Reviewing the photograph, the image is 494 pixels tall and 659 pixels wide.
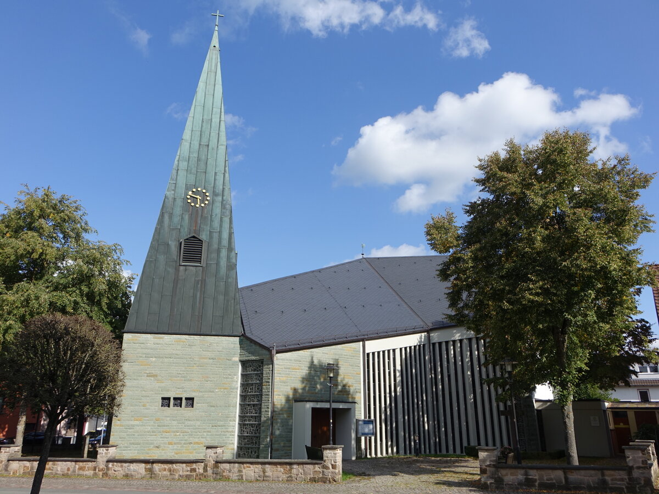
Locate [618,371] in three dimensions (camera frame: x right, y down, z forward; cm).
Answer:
(1152, 499, 2002)

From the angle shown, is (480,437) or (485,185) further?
(480,437)

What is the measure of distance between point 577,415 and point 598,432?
3.53ft

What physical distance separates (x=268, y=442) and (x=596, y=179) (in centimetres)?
1568

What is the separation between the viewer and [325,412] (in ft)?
73.6

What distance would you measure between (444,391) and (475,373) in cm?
174

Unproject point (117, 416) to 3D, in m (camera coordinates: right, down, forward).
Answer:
(-8.77, 7.04, 20.77)

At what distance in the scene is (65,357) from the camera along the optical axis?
11.8m

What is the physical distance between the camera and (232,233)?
2488 cm

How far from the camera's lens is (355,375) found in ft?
76.2

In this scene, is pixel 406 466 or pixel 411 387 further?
pixel 411 387

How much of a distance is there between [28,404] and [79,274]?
50.5ft

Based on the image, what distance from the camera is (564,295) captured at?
14.3m

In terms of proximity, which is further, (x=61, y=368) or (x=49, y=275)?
(x=49, y=275)

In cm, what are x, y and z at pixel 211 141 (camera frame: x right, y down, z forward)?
(-622, -555, 2647)

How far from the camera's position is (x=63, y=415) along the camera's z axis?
12.4 metres

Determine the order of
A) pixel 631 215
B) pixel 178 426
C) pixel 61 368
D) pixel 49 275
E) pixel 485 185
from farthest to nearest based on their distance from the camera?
1. pixel 49 275
2. pixel 178 426
3. pixel 485 185
4. pixel 631 215
5. pixel 61 368

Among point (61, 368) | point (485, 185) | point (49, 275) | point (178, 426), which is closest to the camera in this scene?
point (61, 368)

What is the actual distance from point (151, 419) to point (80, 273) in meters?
9.92

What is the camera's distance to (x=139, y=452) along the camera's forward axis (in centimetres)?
2055

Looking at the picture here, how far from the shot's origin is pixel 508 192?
627 inches

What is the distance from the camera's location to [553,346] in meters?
15.7

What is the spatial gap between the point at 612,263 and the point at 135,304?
19.0m
